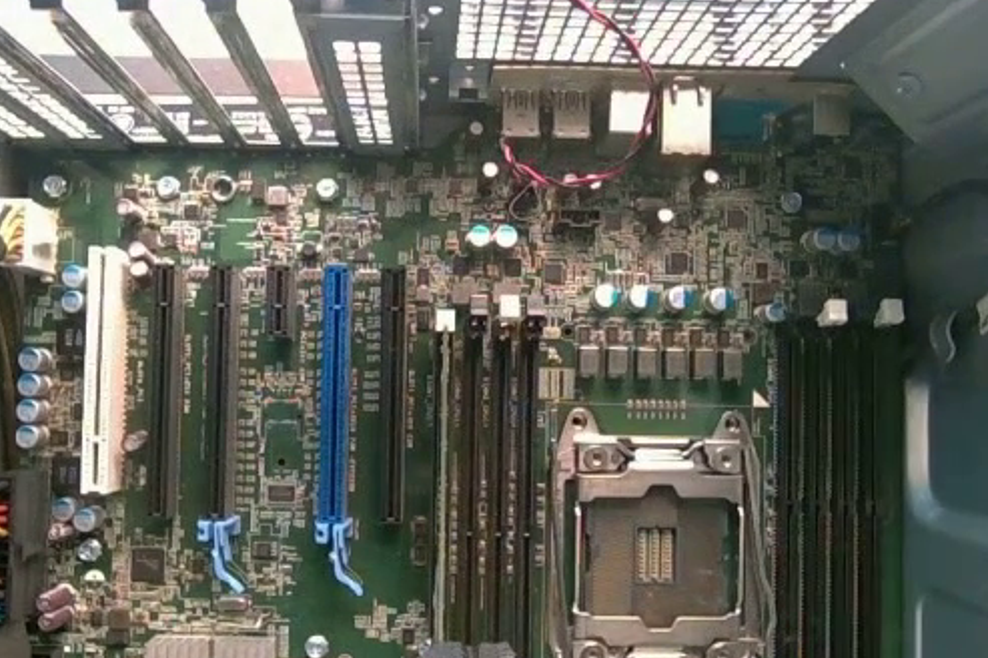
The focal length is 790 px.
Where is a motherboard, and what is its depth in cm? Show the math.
Location: (377, 410)
Edges: (45, 468), (896, 464)
Size in the image = sqrt((896 - 45)^2 + (468 - 464)^2) = 851 px
True size: about 31.2 cm
Depth = focal length * true size / size in the image = 790 * 31.2 / 851 = 29.0 cm
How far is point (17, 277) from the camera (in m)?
0.282
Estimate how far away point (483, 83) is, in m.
0.268
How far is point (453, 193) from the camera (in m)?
0.293
